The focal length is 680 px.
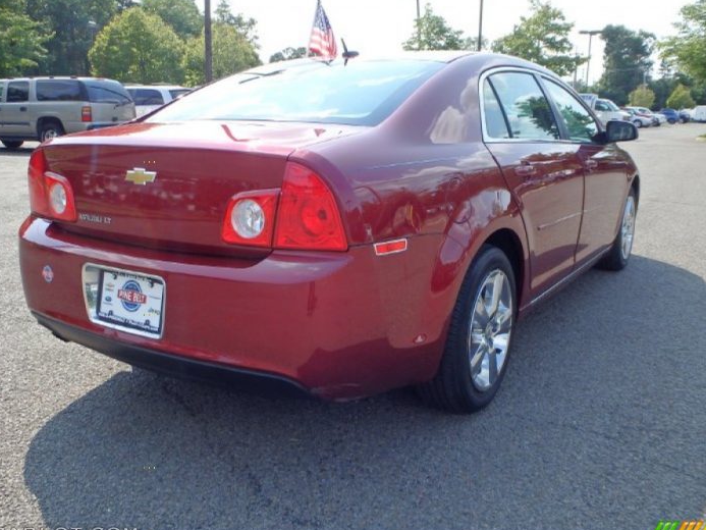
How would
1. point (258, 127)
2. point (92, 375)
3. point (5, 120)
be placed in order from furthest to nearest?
point (5, 120), point (92, 375), point (258, 127)

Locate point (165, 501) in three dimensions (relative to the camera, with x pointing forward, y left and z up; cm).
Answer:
(233, 64, -81)

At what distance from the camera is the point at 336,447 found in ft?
8.92

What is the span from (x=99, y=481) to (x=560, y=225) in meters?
2.62

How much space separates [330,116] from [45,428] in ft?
5.70

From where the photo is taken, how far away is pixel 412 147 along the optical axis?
261cm

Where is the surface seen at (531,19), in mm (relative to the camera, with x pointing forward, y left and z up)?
(37948, -9895, 13597)

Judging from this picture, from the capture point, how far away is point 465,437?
2.81m

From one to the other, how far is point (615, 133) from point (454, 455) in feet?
9.29

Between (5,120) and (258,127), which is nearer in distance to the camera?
(258,127)

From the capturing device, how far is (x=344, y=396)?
2.37 meters

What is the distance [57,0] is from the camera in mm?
67559

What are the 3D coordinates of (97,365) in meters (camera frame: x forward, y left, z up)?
(3.43, 1.29, -0.51)

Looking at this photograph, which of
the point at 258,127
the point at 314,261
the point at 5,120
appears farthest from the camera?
the point at 5,120

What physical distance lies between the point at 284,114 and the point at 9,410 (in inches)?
68.4

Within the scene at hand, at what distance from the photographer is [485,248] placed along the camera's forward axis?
9.73 ft

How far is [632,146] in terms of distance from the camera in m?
24.4

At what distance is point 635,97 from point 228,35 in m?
52.8

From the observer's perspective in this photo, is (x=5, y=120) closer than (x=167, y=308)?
No

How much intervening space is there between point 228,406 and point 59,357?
1086 mm

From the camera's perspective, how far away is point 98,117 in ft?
51.0

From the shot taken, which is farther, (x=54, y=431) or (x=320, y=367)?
(x=54, y=431)

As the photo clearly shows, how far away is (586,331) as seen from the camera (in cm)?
411
